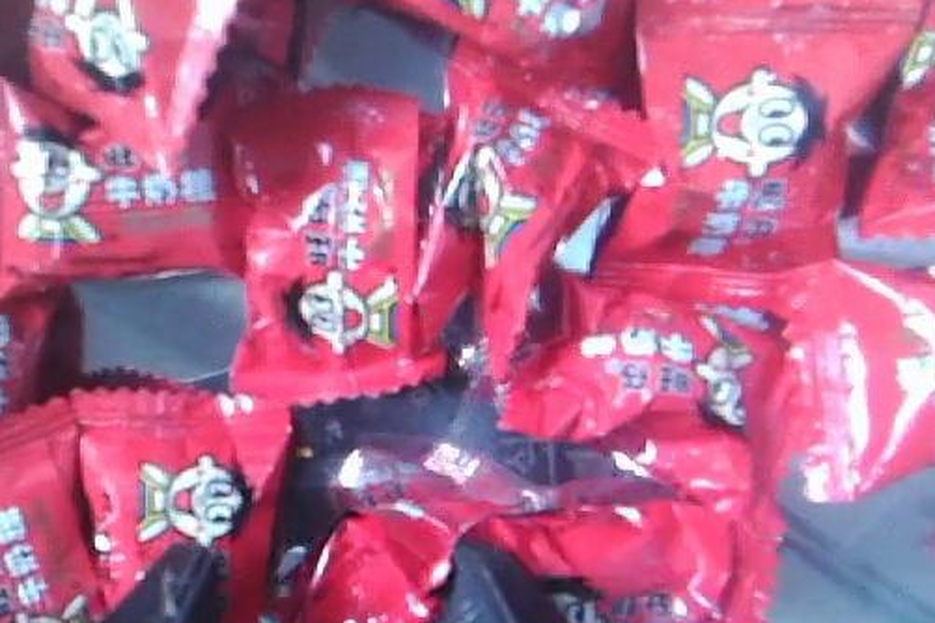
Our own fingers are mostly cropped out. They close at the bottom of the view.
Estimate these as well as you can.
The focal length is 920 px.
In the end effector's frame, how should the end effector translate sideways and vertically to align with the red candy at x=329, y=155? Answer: Left: 0.1 cm / up: 5.6 cm.
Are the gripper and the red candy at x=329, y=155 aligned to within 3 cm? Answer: No.
